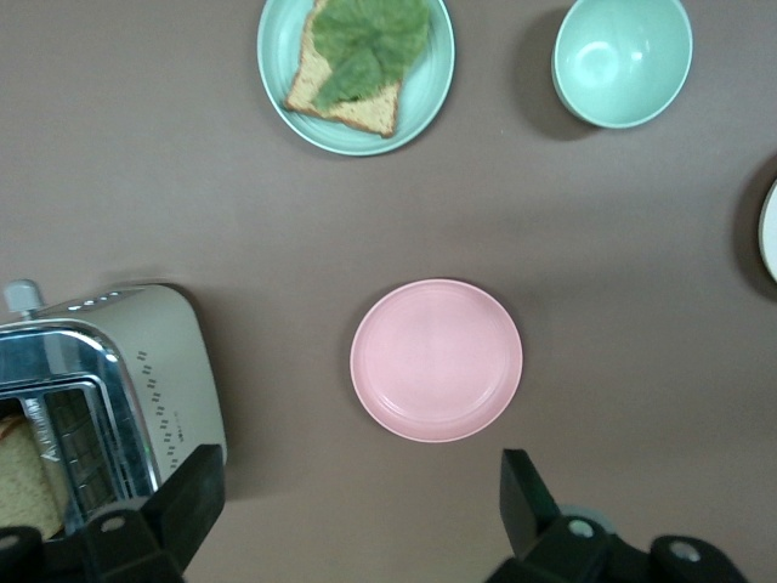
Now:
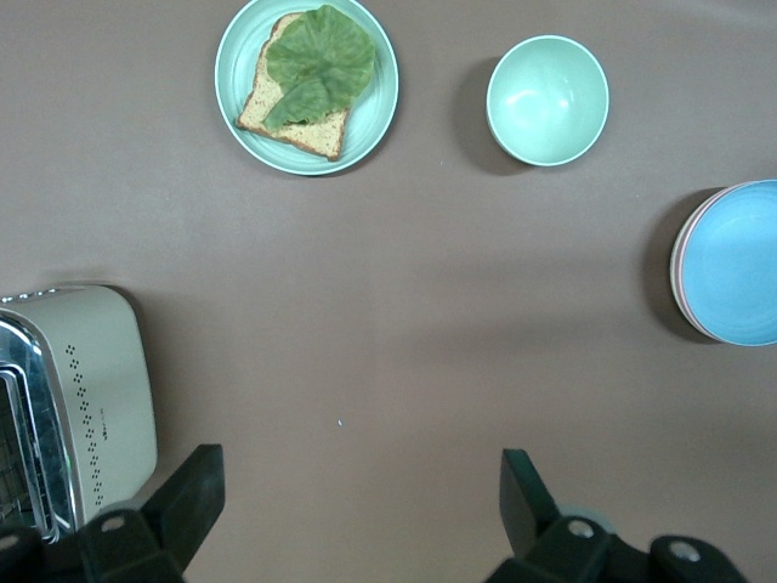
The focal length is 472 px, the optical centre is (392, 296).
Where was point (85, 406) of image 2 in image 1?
[161, 411]
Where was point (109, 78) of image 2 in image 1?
[149, 67]
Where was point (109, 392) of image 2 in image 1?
[180, 394]
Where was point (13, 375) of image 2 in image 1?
[92, 386]
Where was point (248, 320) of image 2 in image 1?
[307, 310]
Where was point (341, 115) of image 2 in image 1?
[394, 88]
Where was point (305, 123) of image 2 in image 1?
[357, 99]
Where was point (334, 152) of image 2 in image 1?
[389, 128]
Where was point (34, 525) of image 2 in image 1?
hidden
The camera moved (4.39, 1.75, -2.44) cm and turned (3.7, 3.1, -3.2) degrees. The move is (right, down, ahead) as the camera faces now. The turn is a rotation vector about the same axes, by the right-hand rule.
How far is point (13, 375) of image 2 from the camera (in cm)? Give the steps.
In image 1: (92, 386)
Lens distortion: small
Without the rotation = (92, 386) rotated by (-3.7, -3.1, 3.2) degrees = (45, 403)
Shift in x = 45 - 13 = 32 px
Pixels from centre = 45 - 392 = -347 px
Depth = (focal length × move right - pixels from centre × move ahead) / shift = (472 × 4.39 - (-347) × (-2.44)) / 32 = (2072.08 - 846.68) / 32 = 1225.4 / 32 = 38.3 cm
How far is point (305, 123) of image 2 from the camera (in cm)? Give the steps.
In image 1: (357, 99)
Lens distortion: small
Without the rotation = (357, 99) rotated by (-3.7, -3.1, 3.2) degrees = (342, 131)
Shift in x = 342 - 305 = 37 px
Pixels from centre = 342 - 392 = -50 px
Depth = (focal length × move right - pixels from centre × move ahead) / shift = (472 × 4.39 - (-50) × (-2.44)) / 37 = (2072.08 - 122) / 37 = 1950.08 / 37 = 52.7 cm
